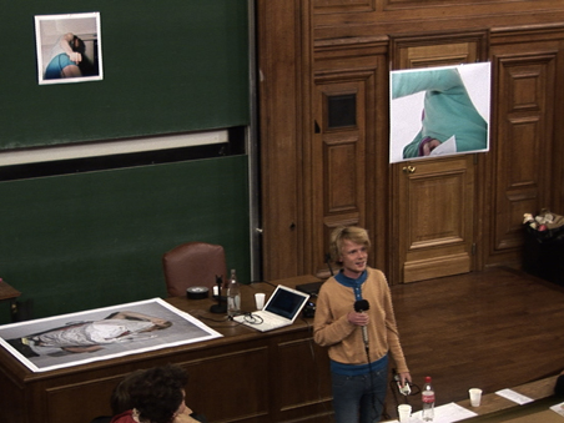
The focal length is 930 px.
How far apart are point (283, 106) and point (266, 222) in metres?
0.90

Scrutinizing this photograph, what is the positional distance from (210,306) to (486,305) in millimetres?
3043

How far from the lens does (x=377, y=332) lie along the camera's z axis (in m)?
4.18

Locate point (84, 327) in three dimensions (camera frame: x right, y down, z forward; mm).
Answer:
(-1060, 622, 4984)

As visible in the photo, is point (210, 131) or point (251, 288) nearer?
point (251, 288)

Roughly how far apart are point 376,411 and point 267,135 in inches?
127

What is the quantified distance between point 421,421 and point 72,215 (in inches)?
138

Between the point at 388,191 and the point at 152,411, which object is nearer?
the point at 152,411

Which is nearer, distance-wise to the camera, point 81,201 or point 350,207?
point 81,201

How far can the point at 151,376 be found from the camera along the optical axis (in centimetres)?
330

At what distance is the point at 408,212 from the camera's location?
7.95m

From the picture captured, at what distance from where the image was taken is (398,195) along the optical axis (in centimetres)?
785

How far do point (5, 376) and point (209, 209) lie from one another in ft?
8.67

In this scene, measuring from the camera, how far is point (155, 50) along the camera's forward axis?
6596 mm

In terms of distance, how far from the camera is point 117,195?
6.61 meters

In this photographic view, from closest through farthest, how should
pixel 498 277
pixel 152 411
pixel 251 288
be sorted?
pixel 152 411 < pixel 251 288 < pixel 498 277

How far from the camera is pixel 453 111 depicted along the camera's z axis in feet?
25.9

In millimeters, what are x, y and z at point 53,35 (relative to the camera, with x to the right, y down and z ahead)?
(-1517, -1166, 6159)

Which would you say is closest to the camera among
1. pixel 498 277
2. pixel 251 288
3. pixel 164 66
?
pixel 251 288

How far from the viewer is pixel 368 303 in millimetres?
4005

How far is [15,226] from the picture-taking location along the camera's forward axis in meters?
6.23

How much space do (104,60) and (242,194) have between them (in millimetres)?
1482

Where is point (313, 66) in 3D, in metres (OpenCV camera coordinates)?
(0.25, -1.13, 7.23)
